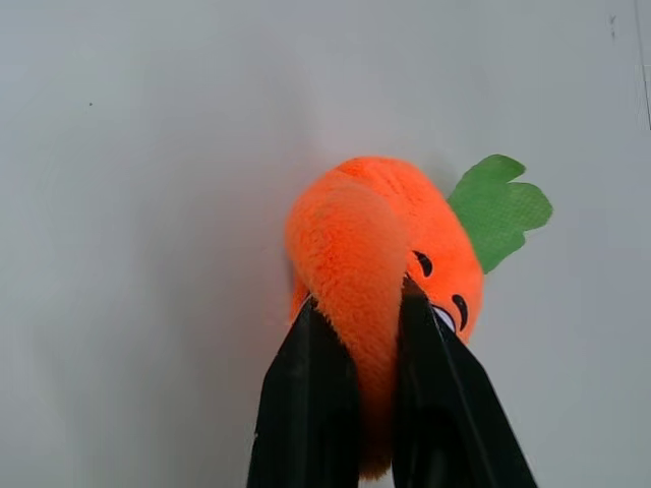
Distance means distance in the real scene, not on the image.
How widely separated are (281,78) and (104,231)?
69 millimetres

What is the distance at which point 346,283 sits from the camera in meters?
0.071

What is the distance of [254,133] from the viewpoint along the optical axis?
0.121 metres

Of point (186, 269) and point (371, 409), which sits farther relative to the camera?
point (186, 269)

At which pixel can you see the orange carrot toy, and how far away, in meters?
(381,245), 0.076 meters

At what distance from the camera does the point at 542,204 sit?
0.139 metres

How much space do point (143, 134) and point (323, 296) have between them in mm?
73

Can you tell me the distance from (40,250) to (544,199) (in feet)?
0.508

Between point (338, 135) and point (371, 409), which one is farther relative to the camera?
point (338, 135)

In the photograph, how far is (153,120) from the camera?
4.31 inches

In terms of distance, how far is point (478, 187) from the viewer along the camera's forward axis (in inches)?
5.43

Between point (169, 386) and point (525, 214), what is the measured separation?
0.414 feet

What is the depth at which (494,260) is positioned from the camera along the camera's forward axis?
0.454 ft

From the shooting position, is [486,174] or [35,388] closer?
[35,388]

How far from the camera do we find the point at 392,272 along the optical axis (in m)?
0.073

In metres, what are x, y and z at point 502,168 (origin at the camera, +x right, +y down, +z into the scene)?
(0.063, -0.027, 0.139)

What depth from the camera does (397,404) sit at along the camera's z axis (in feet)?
0.211

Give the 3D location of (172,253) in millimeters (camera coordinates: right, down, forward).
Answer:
(-41, 3, 110)
